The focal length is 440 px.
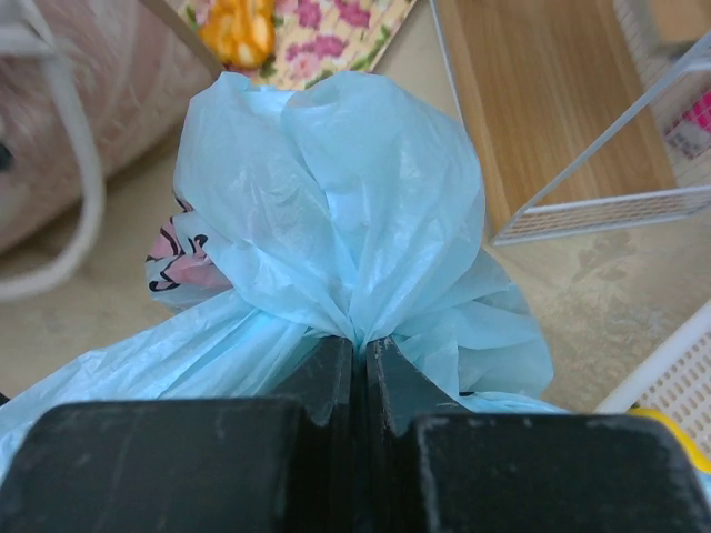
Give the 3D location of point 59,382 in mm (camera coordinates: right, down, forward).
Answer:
(-85, 31, 121)

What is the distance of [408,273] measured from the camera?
0.403 ft

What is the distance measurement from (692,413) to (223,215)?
423 mm

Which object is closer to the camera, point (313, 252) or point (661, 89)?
point (313, 252)

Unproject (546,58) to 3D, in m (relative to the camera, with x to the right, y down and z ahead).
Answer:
(0.188, -0.222, 0.447)

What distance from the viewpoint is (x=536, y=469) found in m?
0.031

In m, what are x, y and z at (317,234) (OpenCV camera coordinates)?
(-0.014, -0.011, 0.128)

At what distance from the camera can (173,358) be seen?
121mm

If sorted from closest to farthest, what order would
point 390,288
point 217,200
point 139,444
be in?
point 139,444 → point 390,288 → point 217,200

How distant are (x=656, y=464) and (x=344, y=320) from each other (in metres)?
0.091

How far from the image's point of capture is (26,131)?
24.3 centimetres

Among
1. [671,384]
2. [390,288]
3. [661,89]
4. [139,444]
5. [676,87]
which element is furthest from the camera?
[676,87]

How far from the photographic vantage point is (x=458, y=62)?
44.5 centimetres

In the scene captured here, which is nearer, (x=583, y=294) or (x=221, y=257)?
(x=221, y=257)

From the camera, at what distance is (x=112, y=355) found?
12.3 cm

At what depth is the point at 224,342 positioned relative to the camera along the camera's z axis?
124 millimetres

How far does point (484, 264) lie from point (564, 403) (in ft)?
0.953

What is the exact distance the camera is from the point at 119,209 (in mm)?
417

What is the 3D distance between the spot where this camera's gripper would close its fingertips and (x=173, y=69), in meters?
0.283

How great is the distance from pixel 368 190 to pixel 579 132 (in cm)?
38.1

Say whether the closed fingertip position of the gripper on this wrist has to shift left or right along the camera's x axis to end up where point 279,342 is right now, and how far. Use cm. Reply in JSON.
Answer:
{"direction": "left", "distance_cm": 2.2}

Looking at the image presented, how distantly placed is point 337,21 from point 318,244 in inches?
16.77

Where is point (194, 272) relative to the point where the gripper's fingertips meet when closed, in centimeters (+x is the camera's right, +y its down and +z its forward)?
(-6.4, -1.8, 1.9)

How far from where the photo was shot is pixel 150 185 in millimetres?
423

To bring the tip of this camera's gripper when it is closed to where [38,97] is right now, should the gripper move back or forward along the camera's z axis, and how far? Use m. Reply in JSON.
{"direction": "forward", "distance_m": 0.087}

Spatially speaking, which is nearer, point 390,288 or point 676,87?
point 390,288

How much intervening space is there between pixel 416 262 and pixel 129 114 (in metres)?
0.289
